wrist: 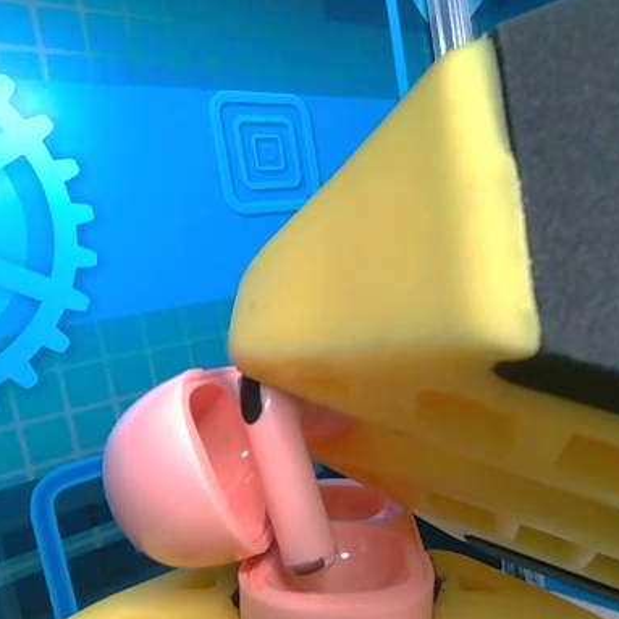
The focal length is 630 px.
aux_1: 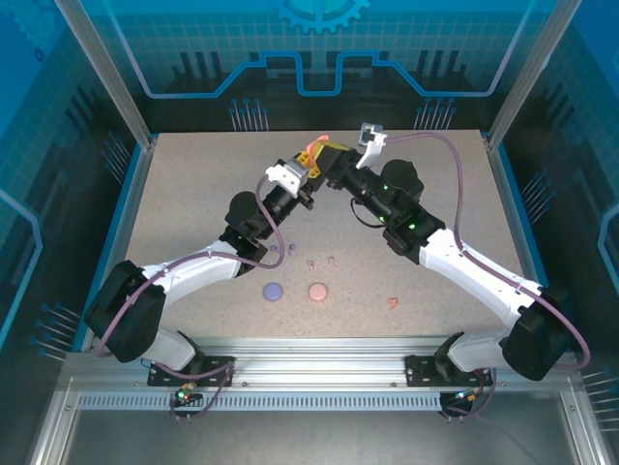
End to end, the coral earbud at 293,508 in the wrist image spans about 2.1 centimeters.
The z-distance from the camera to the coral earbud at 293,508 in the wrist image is 6.7 centimeters.
